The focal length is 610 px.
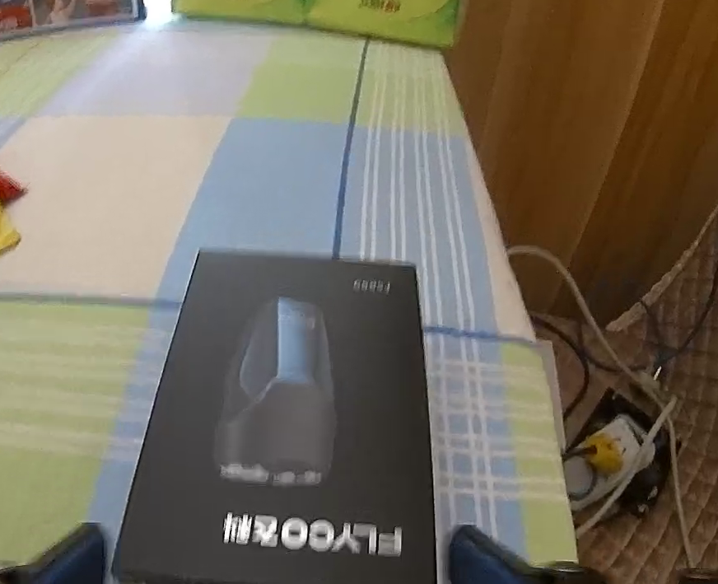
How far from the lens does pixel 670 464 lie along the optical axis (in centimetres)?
59.9

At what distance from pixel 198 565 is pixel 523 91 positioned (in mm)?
674

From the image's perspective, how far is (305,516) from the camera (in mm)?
131

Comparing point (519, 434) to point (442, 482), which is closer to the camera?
point (442, 482)

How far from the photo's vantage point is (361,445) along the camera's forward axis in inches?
5.81

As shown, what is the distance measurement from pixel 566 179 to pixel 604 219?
89 mm

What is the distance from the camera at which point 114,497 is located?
0.190 m

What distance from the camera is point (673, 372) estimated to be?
2.349ft

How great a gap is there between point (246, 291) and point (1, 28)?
19.83 inches

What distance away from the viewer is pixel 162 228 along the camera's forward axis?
29.8 cm

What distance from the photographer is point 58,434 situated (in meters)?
0.206

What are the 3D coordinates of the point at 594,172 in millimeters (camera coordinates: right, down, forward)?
(306, -161, 753)

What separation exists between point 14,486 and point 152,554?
0.340 ft

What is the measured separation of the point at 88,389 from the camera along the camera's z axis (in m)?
0.223

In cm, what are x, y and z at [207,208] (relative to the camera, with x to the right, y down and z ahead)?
(-7.8, -4.5, 31.4)

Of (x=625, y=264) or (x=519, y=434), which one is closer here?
(x=519, y=434)

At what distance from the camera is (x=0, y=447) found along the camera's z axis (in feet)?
0.646

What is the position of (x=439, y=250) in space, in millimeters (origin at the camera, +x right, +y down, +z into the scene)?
(41, -21, 310)

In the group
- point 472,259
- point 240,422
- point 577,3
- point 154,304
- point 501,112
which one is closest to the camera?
point 240,422

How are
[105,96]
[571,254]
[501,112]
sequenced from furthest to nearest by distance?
[571,254]
[501,112]
[105,96]

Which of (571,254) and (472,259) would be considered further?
(571,254)

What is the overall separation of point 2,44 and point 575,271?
772 mm

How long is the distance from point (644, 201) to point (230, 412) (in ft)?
2.547
